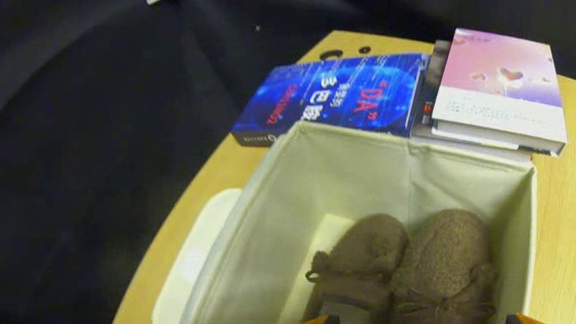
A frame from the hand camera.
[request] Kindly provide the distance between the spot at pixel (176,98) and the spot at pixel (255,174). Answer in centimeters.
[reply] 62 centimeters
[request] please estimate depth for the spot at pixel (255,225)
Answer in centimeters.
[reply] 25 centimeters
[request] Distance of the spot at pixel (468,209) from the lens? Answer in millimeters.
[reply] 252 millimeters
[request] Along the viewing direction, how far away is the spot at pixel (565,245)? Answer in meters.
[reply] 0.28 meters
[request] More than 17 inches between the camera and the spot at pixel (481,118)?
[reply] No
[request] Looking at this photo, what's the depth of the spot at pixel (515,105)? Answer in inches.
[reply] 13 inches
